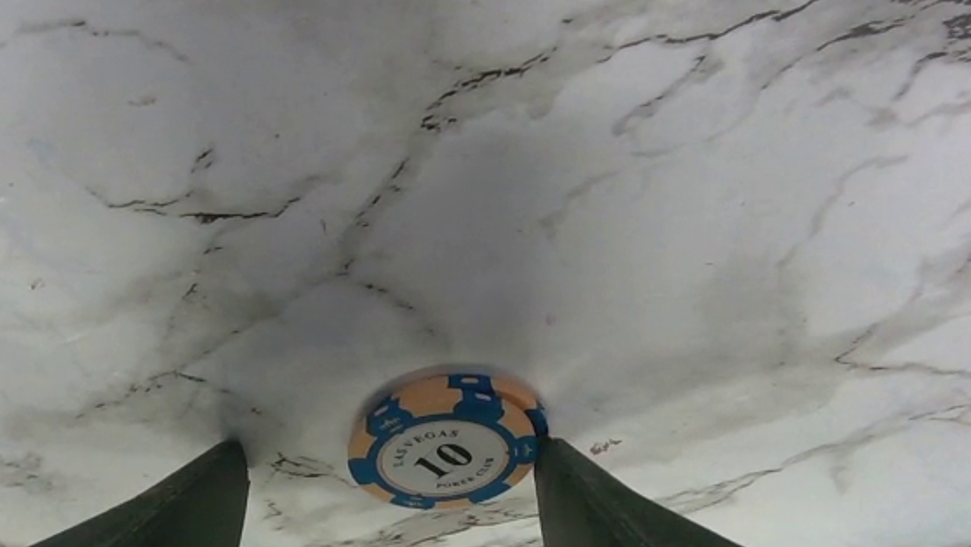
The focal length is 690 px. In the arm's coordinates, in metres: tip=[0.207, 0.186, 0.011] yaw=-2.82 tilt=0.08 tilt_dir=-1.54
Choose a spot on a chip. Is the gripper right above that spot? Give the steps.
Chip: at (446, 439)
Going straight down, the gripper lands at: (390, 454)
Gap right in the image ≈ 0.012 m
Gap up in the image ≈ 0.010 m
Image right, in the arm's axes = (cos(yaw), sin(yaw)) = (cos(-2.82), sin(-2.82)) = (-0.949, -0.316)
Image up, in the arm's axes = (-sin(yaw), cos(yaw)) = (0.316, -0.949)
Move = gap right × image right + gap up × image up = 0.012 × (-0.949, -0.316) + 0.010 × (0.316, -0.949) = (-0.008, -0.013) m
New position = tip + move = (0.207, 0.186) + (-0.008, -0.013) = (0.199, 0.173) m
Length of the move = √((-0.008)² + (-0.013)²) = 0.015 m
Lined up (within 0.02 m)? 0.015 < 0.02, so yes
